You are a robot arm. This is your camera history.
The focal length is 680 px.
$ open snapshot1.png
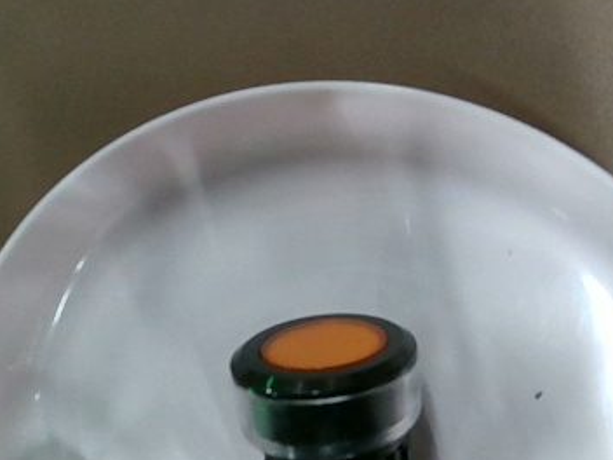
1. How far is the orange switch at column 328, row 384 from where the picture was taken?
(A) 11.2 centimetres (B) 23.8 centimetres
(A) 11.2 centimetres
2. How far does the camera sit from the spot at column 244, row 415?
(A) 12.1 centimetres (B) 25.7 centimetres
(A) 12.1 centimetres
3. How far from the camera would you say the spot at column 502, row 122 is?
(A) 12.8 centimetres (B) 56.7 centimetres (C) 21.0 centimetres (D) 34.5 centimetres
(A) 12.8 centimetres
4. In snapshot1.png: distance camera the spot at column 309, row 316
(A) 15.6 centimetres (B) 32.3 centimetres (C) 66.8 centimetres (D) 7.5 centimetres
(A) 15.6 centimetres
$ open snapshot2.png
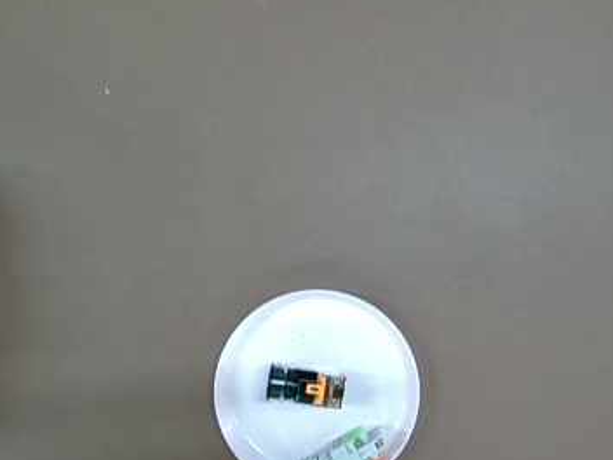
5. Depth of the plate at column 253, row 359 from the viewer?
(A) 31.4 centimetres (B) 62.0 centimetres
(B) 62.0 centimetres
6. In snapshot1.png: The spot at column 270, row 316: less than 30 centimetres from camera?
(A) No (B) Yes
(B) Yes
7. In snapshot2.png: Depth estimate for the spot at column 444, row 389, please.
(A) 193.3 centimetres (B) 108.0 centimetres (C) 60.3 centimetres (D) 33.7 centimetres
(C) 60.3 centimetres
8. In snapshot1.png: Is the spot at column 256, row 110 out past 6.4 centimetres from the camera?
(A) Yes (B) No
(A) Yes
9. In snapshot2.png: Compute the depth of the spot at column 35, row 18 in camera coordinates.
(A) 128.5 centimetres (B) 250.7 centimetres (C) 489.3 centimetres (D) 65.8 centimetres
(D) 65.8 centimetres
